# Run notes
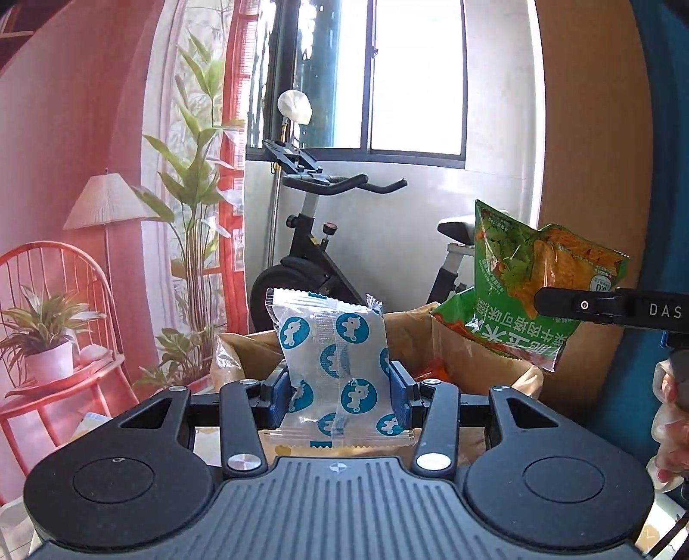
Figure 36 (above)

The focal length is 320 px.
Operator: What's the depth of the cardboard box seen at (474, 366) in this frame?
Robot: 35.6 centimetres
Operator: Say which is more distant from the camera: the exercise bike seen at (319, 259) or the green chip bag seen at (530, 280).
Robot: The exercise bike
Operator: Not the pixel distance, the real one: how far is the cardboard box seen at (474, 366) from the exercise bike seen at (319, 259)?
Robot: 92.6 centimetres
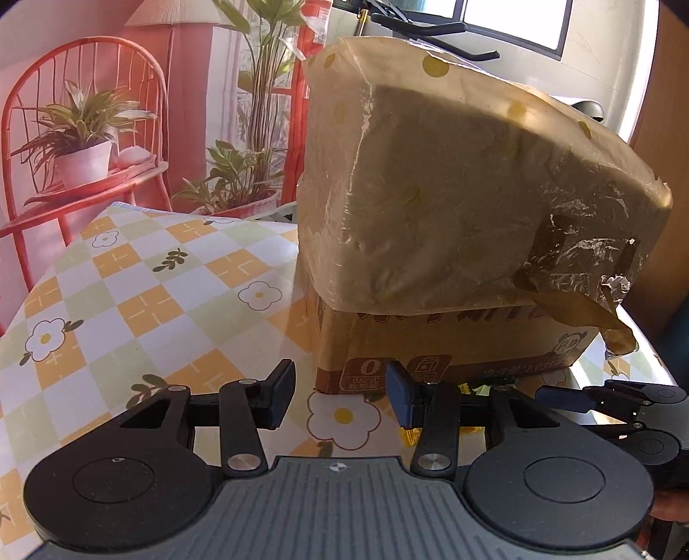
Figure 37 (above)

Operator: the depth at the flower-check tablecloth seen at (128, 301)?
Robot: 27.5 centimetres
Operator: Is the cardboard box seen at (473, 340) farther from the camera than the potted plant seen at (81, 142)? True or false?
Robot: False
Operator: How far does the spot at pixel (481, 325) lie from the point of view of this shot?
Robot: 20.3 centimetres
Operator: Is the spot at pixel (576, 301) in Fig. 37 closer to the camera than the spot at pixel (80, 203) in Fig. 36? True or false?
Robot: True
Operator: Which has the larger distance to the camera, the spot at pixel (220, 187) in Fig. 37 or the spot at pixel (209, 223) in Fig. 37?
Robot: The spot at pixel (220, 187) in Fig. 37
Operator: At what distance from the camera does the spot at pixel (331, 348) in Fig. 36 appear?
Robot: 13.8 centimetres
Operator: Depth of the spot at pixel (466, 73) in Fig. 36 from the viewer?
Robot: 100.3 centimetres
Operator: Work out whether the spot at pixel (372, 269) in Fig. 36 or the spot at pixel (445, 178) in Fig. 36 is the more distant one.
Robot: The spot at pixel (372, 269) in Fig. 36
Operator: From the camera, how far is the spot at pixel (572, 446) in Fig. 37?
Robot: 5.5 centimetres
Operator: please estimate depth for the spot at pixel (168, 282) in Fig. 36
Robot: 82.4 centimetres
